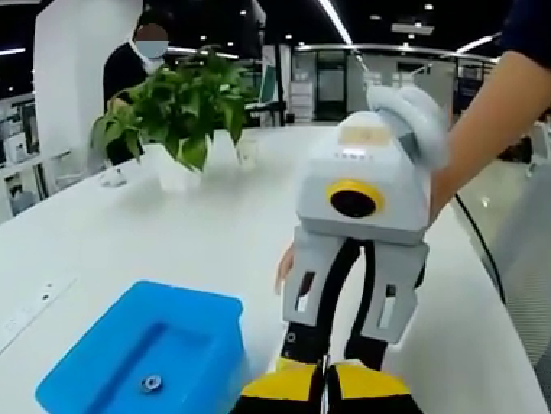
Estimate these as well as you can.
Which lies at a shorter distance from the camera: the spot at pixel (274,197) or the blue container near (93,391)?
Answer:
The blue container near (93,391)
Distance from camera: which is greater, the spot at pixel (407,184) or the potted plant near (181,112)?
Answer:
The potted plant near (181,112)
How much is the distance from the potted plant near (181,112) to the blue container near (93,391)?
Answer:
21.3 in
